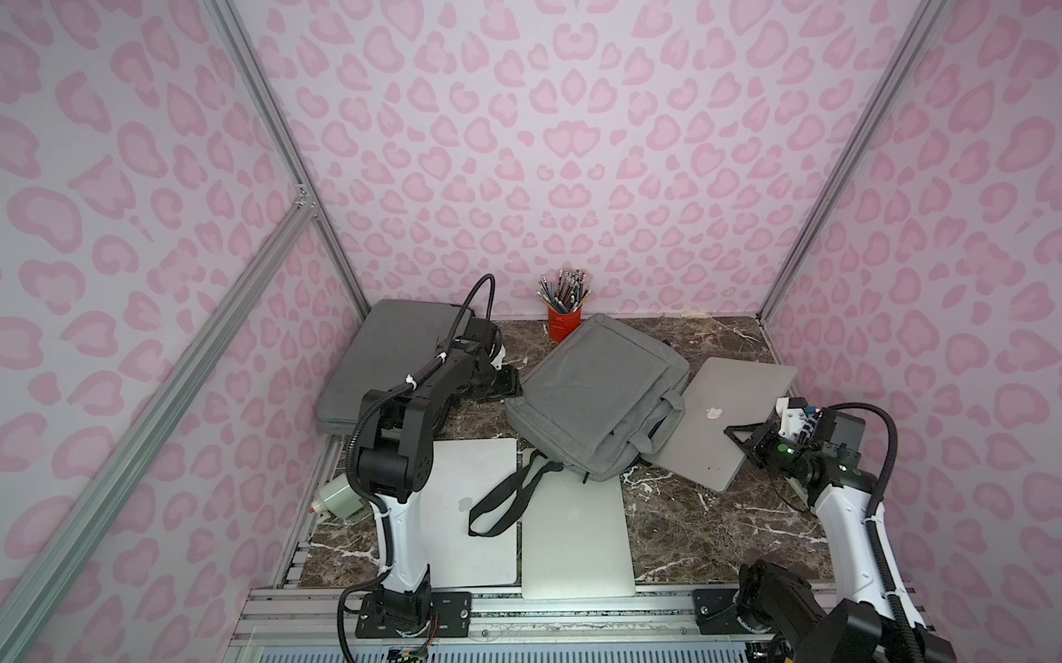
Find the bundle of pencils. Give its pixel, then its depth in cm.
(565, 296), 111.3 cm
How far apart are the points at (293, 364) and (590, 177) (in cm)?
79.6
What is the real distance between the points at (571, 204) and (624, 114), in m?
0.22
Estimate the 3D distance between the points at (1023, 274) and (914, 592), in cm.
58.7
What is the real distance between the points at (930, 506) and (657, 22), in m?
1.01
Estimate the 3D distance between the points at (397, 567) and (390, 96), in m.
0.86
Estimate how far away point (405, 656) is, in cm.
72.9
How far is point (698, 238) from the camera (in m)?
1.07
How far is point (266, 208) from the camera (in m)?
0.84
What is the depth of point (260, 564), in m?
0.81
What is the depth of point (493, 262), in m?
1.13
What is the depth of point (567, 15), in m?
0.74
